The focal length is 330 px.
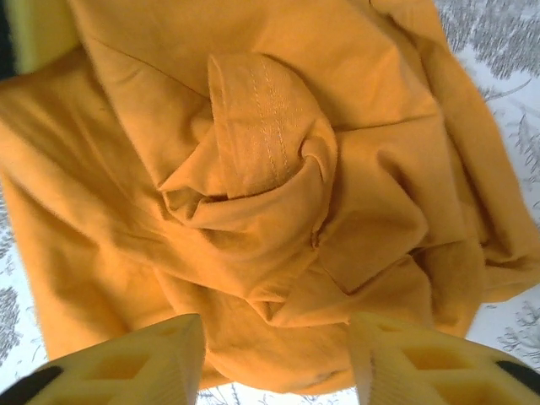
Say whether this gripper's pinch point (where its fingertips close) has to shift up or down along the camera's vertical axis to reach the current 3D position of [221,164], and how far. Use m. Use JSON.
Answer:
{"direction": "up", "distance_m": 0.053}

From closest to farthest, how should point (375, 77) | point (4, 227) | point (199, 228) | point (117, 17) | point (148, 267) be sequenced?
point (117, 17), point (375, 77), point (199, 228), point (148, 267), point (4, 227)

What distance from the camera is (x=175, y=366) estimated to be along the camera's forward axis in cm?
7.0

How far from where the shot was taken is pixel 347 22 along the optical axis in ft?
0.467

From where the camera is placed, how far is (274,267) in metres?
0.174

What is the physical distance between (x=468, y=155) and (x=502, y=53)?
92 mm

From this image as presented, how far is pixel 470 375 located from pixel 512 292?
18.8cm

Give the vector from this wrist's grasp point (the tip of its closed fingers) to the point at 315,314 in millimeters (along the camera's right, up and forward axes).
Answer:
(21, -21, 72)

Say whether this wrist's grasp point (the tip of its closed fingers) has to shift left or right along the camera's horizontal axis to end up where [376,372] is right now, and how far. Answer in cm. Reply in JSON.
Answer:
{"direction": "right", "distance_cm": 2.2}

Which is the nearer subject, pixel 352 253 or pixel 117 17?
pixel 117 17

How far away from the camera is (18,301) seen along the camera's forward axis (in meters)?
0.258

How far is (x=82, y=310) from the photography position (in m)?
0.179

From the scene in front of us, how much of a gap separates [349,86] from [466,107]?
0.410ft

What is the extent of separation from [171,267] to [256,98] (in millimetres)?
104

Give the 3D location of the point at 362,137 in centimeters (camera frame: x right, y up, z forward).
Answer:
(4.1, 2.9, 15.1)

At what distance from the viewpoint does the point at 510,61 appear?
243 mm

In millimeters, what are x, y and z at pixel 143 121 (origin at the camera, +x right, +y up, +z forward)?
(-57, 36, 146)

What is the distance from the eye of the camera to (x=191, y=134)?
15.8cm

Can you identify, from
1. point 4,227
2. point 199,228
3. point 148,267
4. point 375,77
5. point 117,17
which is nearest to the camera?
point 117,17

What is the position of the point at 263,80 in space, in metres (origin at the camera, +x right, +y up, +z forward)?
(-0.004, 0.053, 0.143)

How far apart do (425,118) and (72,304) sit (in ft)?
0.668

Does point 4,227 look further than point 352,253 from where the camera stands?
Yes

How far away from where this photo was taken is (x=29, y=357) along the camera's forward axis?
248 mm

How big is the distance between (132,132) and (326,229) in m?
0.105

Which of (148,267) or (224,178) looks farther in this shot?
(148,267)

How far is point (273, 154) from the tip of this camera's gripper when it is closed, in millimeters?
76

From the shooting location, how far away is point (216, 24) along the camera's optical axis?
14.4 centimetres
